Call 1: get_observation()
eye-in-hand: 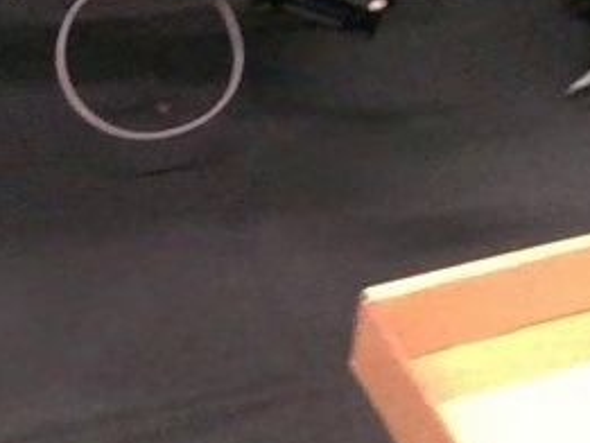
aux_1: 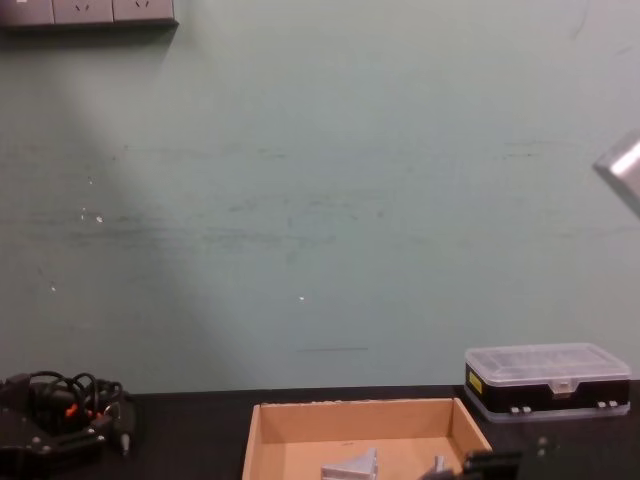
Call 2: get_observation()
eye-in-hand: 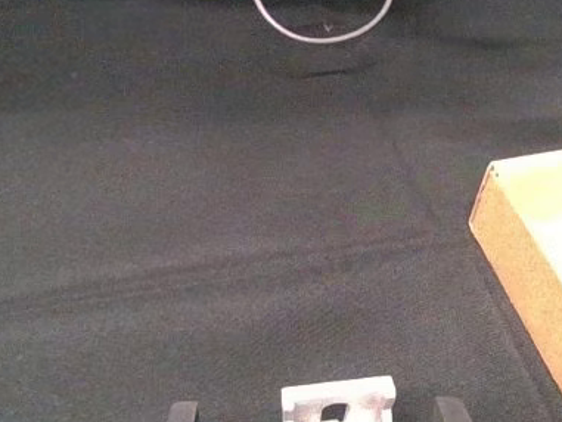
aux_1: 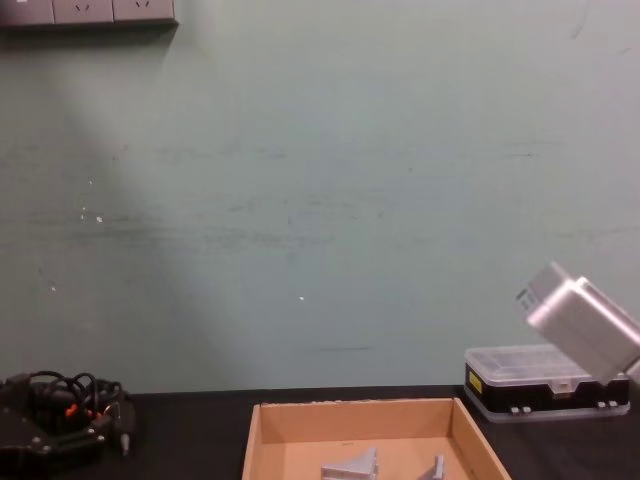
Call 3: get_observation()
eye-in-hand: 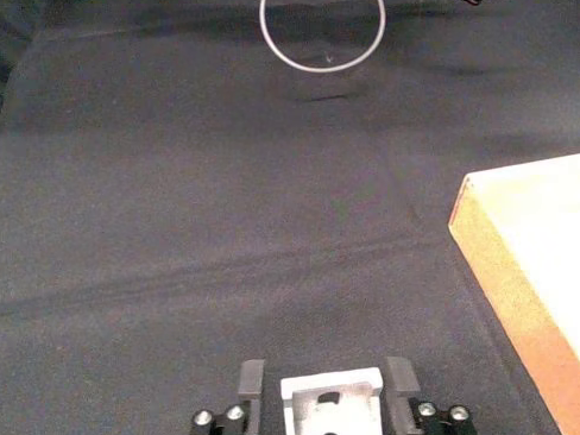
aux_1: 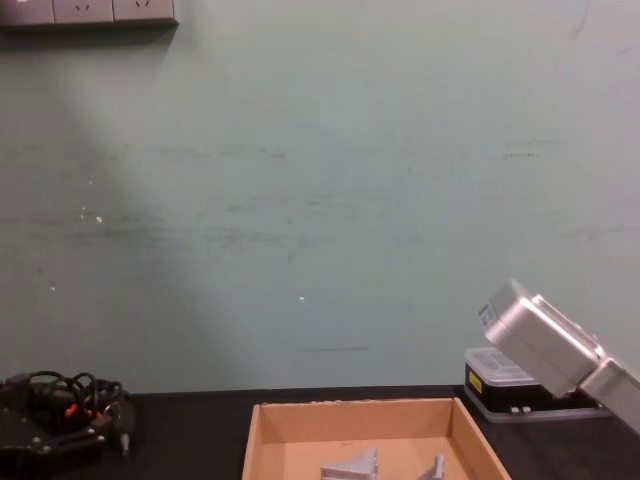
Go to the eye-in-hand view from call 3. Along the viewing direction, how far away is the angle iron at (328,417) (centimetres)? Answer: The z-distance from the camera to the angle iron at (328,417) is 18 cm.
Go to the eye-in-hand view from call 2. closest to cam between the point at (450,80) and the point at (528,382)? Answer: Of the point at (528,382) and the point at (450,80), the one nearer the lens is the point at (528,382).
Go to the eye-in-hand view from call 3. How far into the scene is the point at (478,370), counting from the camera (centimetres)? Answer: The distance between the camera and the point at (478,370) comes out to 21 cm.
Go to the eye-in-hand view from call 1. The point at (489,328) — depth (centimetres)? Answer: The camera sees the point at (489,328) at a depth of 35 cm.
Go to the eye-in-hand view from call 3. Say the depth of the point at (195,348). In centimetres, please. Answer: The photo places the point at (195,348) at a depth of 21 cm.
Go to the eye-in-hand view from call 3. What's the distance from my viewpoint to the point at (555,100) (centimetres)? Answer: The depth at the point at (555,100) is 33 cm.
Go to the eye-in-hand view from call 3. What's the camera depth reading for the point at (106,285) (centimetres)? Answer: The distance from the camera to the point at (106,285) is 23 cm.
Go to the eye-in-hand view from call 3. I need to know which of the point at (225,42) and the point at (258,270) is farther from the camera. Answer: For the point at (225,42) versus the point at (258,270), the deeper object is the point at (225,42).
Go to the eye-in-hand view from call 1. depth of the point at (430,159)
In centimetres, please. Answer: The point at (430,159) sits 44 cm from the camera.
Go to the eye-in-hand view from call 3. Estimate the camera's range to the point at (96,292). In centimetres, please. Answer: The distance from the camera to the point at (96,292) is 23 cm.
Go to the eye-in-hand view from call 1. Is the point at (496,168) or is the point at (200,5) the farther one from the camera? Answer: Of the point at (496,168) and the point at (200,5), the more distant from the viewpoint is the point at (200,5).
